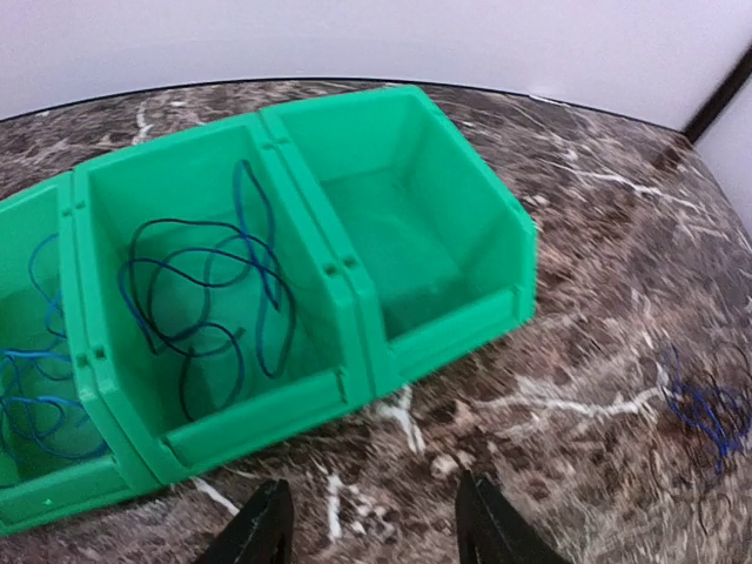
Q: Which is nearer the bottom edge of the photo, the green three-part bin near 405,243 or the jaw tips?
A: The jaw tips are nearer the bottom of the photo than the green three-part bin near 405,243.
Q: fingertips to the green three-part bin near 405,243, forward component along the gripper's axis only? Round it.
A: Roughly 0.22 m.
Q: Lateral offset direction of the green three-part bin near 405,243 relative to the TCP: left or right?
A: Right, that's it.
